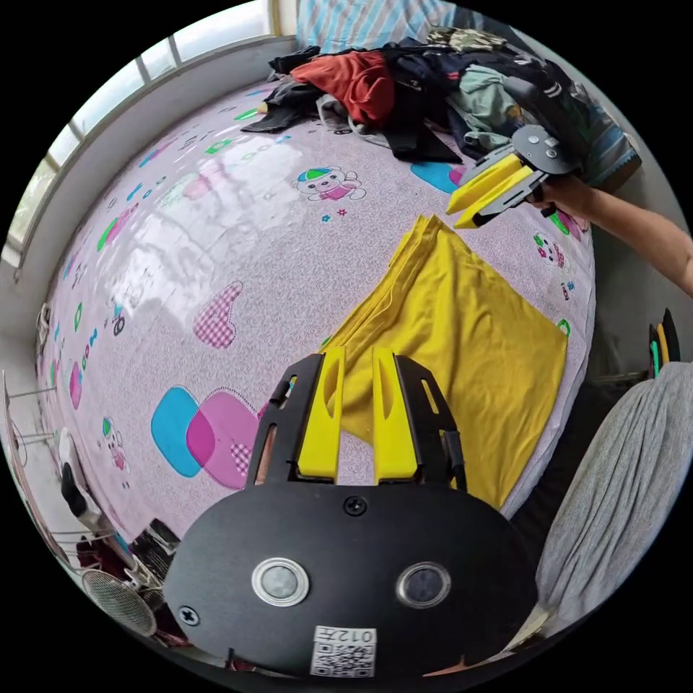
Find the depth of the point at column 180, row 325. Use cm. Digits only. 23.8
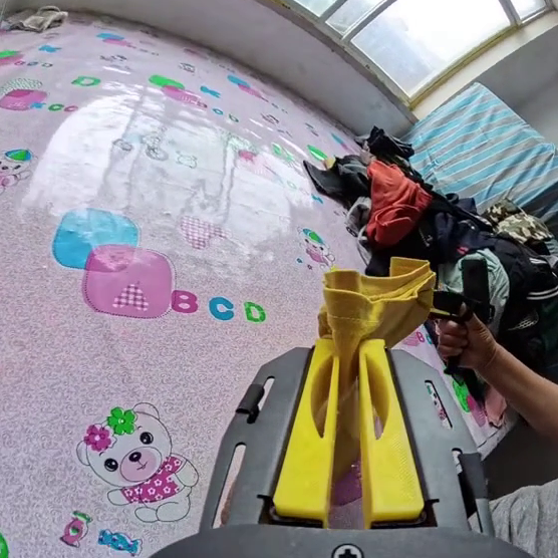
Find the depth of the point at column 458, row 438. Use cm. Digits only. 6.1
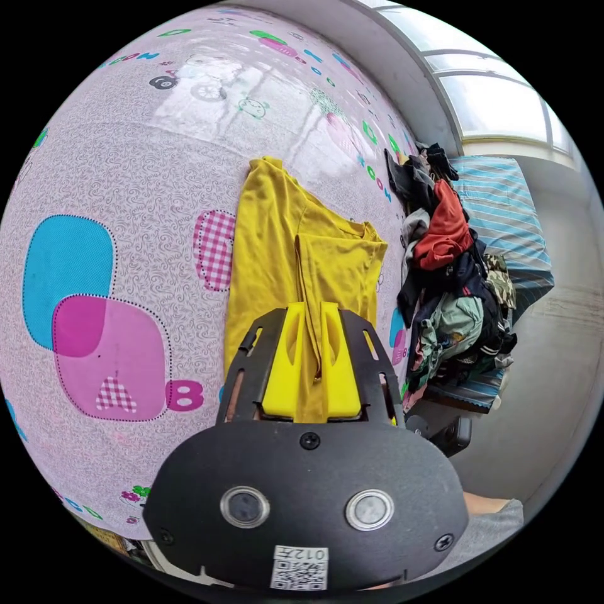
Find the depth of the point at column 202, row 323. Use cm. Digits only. 14.8
